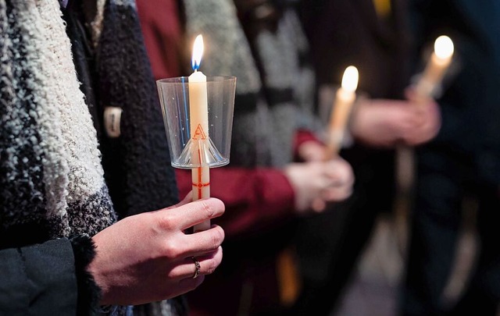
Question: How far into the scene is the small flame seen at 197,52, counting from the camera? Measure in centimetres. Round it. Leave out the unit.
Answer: 73

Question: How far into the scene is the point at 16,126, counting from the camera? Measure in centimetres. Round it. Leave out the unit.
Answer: 68

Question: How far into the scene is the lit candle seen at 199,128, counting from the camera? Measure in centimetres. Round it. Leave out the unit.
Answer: 70

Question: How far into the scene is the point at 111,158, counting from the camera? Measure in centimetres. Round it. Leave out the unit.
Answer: 78

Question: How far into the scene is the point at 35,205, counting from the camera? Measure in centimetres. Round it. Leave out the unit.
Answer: 70

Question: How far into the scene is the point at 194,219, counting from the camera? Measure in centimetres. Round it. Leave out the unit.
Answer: 71

